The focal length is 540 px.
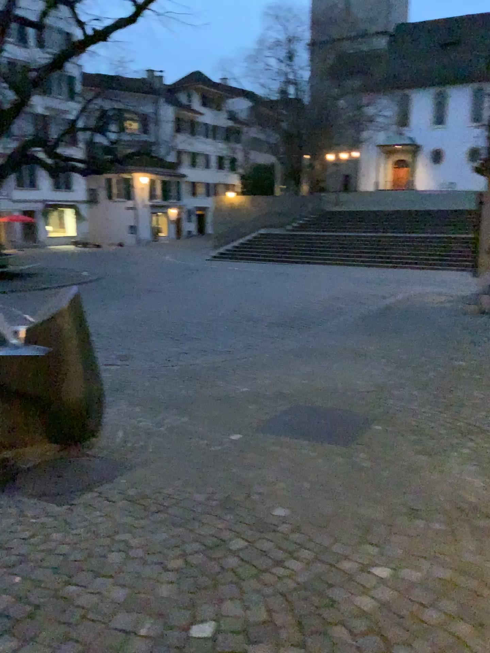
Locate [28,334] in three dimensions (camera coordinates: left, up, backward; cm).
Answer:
(160, -11, -401)

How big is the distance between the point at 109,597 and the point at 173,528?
1.96ft

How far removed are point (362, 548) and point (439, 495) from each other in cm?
78

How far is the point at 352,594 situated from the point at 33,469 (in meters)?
2.37

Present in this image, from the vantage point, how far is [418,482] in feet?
10.7

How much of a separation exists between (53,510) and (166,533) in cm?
74

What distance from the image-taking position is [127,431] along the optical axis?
440 centimetres

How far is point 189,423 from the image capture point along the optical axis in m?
4.54

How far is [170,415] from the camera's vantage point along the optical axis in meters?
4.74

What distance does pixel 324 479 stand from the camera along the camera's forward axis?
11.0 feet

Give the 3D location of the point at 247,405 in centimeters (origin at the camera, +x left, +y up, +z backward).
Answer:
(-3, -79, -493)

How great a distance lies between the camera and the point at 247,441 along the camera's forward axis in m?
4.08

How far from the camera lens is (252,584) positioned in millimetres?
2252

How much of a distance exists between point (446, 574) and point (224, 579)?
0.95m

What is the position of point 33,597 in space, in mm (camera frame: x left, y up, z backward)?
(847, -1116, -2176)

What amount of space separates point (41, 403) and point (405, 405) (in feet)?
9.82

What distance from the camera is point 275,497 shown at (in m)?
3.11

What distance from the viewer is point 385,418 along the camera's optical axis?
14.6ft
